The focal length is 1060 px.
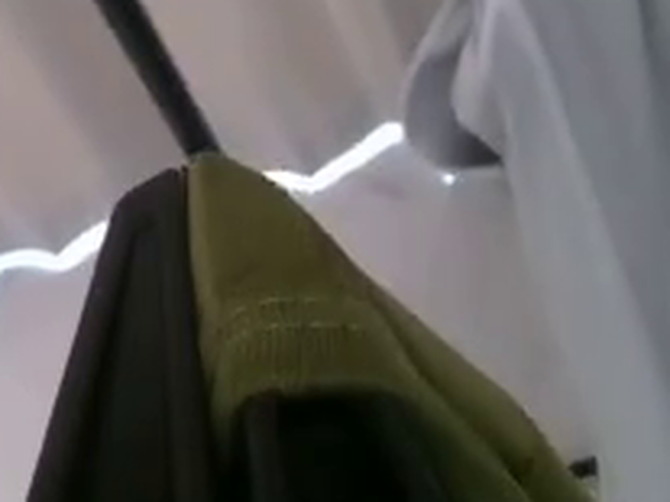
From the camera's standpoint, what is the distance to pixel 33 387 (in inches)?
59.60

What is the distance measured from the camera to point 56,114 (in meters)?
1.394

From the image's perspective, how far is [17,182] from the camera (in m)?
1.468

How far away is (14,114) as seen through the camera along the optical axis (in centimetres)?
137.7

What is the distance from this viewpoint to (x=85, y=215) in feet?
5.073
